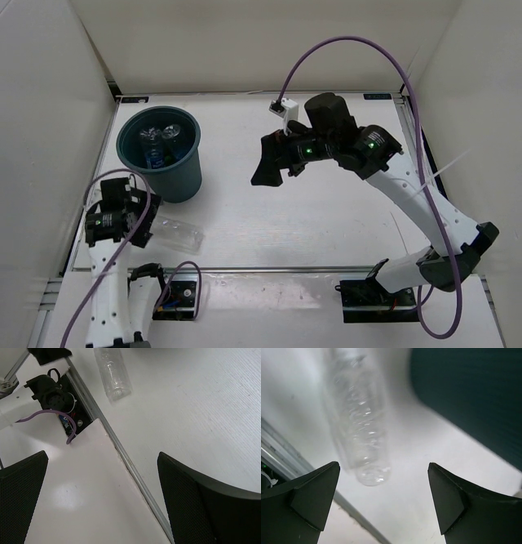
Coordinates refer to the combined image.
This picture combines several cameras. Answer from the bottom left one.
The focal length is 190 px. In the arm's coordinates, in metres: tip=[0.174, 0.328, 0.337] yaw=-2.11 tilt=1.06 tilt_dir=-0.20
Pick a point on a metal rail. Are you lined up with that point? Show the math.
Metal rail: pixel (114, 444)
Spot straight below the gripper: (178, 450)
Error right in the image: about -0.164 m
Error up in the image: about 0.014 m
Image right, in the arm's axes = (cos(yaw), sin(yaw)) = (cos(-2.11), sin(-2.11)) = (-0.513, -0.858)
Image up, in the arm's axes = (-sin(yaw), cos(yaw)) = (0.858, -0.513)
Move = error right * image right + error up * image up = -0.164 * (-0.513, -0.858) + 0.014 * (0.858, -0.513) = (0.096, 0.134) m
Goal = tip + move = (0.174, 0.328) + (0.096, 0.134) = (0.270, 0.462) m
Length of the move = sqrt(0.096^2 + 0.134^2) = 0.165 m
Lined up (within 0.02 m)? 0.165 >= 0.02, so no
